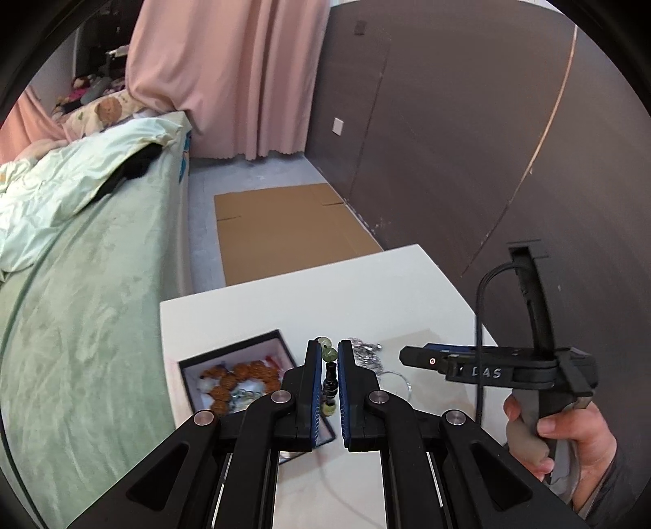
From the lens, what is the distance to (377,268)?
0.384m

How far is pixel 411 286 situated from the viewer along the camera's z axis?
37.1cm

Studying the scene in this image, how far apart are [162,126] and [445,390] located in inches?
36.38

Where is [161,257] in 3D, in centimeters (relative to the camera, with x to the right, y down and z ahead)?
(-28.1, -4.3, 35.5)

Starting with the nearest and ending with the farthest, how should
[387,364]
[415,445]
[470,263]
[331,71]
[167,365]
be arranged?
[415,445] → [167,365] → [387,364] → [470,263] → [331,71]

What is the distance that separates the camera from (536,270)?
0.414 ft

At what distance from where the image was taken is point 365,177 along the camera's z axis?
43.10 inches

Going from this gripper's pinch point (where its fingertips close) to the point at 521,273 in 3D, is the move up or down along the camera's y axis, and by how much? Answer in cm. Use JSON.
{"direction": "up", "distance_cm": 4.2}

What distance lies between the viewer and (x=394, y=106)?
0.783 metres

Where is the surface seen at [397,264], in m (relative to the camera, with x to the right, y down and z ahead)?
(0.113, -0.031, 0.398)

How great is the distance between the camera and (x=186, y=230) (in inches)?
30.73

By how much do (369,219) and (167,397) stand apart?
43.25 inches

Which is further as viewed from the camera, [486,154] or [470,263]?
[470,263]

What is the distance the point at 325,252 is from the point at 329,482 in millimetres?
905

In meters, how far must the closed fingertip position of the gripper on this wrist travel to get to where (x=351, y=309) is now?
0.199

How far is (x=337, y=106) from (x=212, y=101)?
2.324 feet

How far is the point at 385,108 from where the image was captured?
0.835 metres

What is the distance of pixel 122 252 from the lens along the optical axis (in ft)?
1.051

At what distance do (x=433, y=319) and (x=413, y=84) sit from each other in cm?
85.5

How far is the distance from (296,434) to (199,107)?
156.8 cm

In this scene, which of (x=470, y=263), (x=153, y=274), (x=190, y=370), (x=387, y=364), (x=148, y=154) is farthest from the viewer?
(x=470, y=263)

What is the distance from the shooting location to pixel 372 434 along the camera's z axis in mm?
63

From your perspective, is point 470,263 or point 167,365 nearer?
point 167,365

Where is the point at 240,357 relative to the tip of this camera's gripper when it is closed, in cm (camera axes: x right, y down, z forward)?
(-8.4, 3.7, 9.4)

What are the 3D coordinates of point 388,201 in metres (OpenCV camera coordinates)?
(0.253, -0.343, 0.991)

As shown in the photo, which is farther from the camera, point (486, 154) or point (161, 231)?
point (486, 154)

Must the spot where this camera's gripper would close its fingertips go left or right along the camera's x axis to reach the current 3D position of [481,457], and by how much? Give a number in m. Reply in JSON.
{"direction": "right", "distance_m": 0.042}
